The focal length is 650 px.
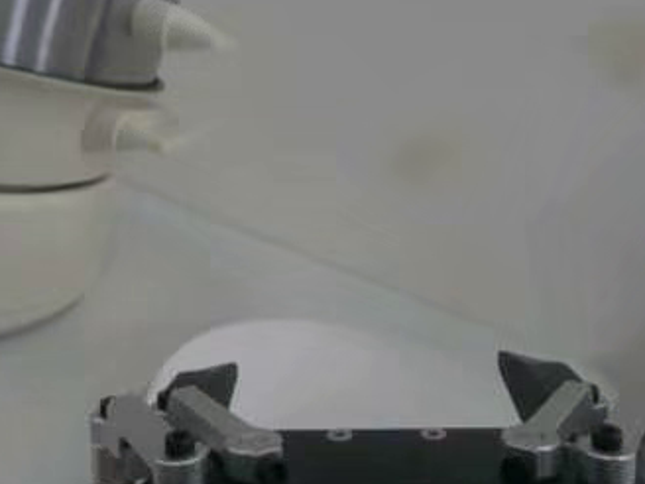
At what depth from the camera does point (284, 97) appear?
67.0 centimetres

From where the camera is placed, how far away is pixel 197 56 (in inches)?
26.16

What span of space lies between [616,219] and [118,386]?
1.794 feet

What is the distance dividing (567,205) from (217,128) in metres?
0.380

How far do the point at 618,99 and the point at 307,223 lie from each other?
349mm

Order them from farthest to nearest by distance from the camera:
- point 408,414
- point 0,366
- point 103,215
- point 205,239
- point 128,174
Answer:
point 128,174 > point 205,239 > point 408,414 > point 103,215 > point 0,366

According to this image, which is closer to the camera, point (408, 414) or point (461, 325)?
point (408, 414)

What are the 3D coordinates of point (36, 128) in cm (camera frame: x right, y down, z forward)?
(-13.4, -5.3, 30.5)

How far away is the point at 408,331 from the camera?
59.7cm

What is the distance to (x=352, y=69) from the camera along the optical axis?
662 millimetres

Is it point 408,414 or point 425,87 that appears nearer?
point 408,414

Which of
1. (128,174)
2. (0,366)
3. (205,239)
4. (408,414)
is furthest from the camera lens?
(128,174)

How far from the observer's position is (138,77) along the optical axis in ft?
1.161

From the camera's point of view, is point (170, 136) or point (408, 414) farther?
point (408, 414)

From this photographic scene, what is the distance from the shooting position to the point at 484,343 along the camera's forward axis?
64.5 centimetres

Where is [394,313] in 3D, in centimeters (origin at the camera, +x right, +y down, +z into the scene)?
(7.0, 6.9, 62.8)

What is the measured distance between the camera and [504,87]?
2.163 ft

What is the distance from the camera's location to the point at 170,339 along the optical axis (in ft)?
1.402

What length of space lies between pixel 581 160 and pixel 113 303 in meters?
0.491

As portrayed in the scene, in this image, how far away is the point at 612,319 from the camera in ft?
2.332

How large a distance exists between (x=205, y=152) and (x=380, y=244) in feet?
0.688

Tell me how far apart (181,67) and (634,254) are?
0.522 meters

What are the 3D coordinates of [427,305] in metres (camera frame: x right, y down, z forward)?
(0.111, 0.067, 0.683)
